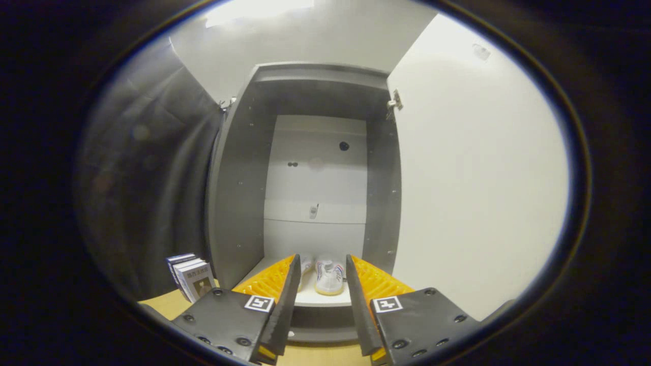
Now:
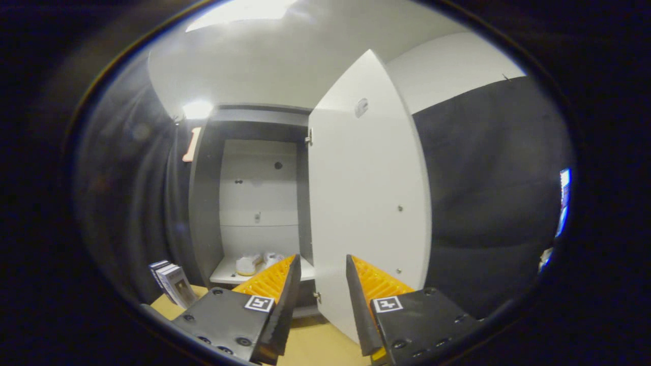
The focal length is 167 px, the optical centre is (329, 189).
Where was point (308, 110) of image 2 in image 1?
[386, 72]
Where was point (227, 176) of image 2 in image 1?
[278, 156]
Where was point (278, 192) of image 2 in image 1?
[343, 180]
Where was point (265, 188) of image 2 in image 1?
[327, 174]
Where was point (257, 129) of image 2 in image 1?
[317, 95]
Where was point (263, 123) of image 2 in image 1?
[325, 83]
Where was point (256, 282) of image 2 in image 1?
on the gripper
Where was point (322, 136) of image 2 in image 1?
[419, 92]
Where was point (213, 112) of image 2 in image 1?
[256, 73]
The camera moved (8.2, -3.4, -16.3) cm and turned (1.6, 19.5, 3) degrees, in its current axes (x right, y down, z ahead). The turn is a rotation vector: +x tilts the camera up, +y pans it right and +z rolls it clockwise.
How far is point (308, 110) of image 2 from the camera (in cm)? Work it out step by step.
In image 1: (386, 72)
Lens distortion: too large to triangulate
Depth by eye: about 51.6 cm
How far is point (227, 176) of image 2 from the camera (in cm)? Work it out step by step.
In image 1: (278, 156)
Lens distortion: too large to triangulate
Depth by eye: about 62.5 cm
